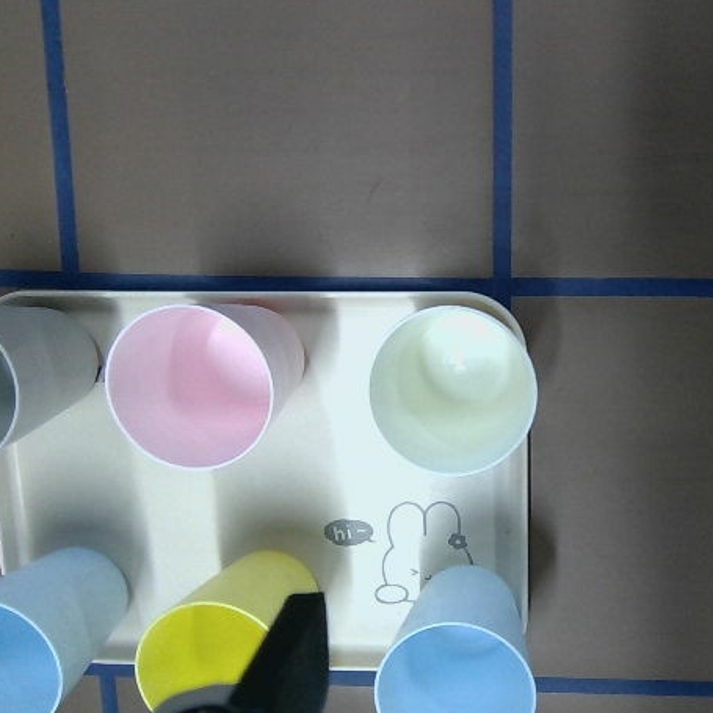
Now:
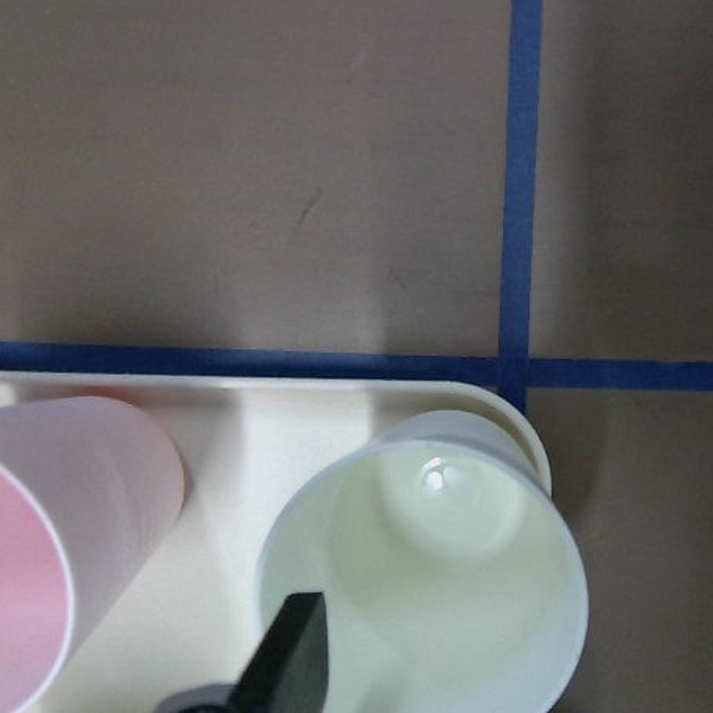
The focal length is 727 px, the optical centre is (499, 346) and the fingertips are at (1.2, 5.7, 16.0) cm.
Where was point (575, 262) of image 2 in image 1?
[539, 218]
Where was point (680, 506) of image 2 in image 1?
[609, 368]
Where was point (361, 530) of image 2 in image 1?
[413, 381]
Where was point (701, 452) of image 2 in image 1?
[621, 333]
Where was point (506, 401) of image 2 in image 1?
[498, 302]
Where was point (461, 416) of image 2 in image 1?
[469, 310]
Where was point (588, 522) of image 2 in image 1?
[552, 378]
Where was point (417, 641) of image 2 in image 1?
[451, 435]
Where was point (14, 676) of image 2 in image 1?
[226, 450]
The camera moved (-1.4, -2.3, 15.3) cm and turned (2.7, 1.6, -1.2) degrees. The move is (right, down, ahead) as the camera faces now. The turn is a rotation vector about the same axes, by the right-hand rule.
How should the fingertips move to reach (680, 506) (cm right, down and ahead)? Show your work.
Match in image 1: (609, 368)
Lens distortion: small
Corrected for the turn = (609, 368) rotated by (-2.7, -1.6, 1.2) degrees = (588, 404)
Shift in y = 404 − 506 = -102 px
Pixels from centre = 404 − 346 = 58 px
Depth = (focal length × move down − pixels from centre × move ahead) / shift = (727 × (-2.3) − 58 × 15.3) / (-102) = (-1672.1 − 887.4) / (-102) = -2559.5 / (-102) = 25.1 cm
Right of the camera = (x − centre x) × depth / focal length = (680 − 499) × 25.1 / 727 = 6.2 cm
Down from the camera = (y − centre y) × depth / focal length = (506 − 346) × 25.1 / 727 = 5.5 cm
Offset = (right, down, depth) − fingertips = (6.2, 5.5, 25.1) − (1.2, 5.7, 16.0) = (5.0, -0.2, 9.1) cm
Between the fingers? no
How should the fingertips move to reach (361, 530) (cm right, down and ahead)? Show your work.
Match in image 1: (413, 381)
Lens distortion: small
Corrected for the turn = (413, 381) rotated by (-2.7, -1.6, 1.2) degrees = (391, 414)
Shift in y = 414 − 530 = -116 px
Pixels from centre = 414 − 346 = 68 px
Depth = (focal length × move down − pixels from centre × move ahead) / shift = (727 × (-2.3) − 68 × 15.3) / (-116) = (-1672.1 − 1040.4) / (-116) = -2712.5 / (-116) = 23.4 cm
Right of the camera = (x − centre x) × depth / focal length = (361 − 499) × 23.4 / 727 = -4.4 cm
Down from the camera = (y − centre y) × depth / focal length = (530 − 346) × 23.4 / 727 = 5.9 cm
Offset = (right, down, depth) − fingertips = (-4.4, 5.9, 23.4) − (1.2, 5.7, 16.0) = (-5.6, 0.2, 7.4) cm
Between the fingers? no
